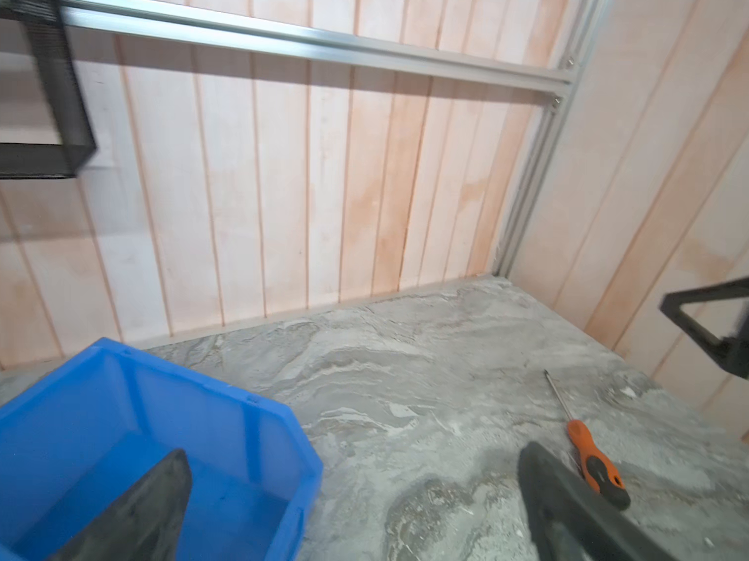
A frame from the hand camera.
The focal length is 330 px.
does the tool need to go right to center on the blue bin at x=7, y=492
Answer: nope
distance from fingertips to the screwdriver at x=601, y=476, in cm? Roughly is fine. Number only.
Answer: 40
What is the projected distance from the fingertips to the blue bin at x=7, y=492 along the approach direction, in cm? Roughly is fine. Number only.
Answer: 10
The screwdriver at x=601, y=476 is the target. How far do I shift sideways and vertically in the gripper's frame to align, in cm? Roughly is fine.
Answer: right: 26, down: 25
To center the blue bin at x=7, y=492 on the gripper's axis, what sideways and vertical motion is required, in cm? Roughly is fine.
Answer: left: 27, down: 18
